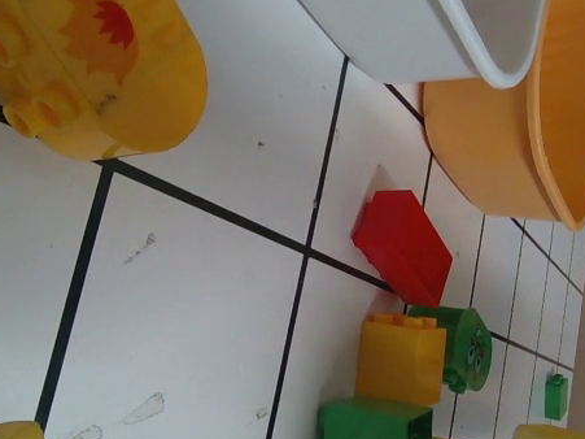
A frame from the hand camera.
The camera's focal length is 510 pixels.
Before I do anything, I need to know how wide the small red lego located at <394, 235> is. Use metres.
That'd be about 0.036 metres.

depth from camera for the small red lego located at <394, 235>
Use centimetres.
The small red lego located at <394, 235> sits about 23.5 centimetres away.

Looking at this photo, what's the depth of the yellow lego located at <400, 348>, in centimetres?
Estimated at 24.6 centimetres.

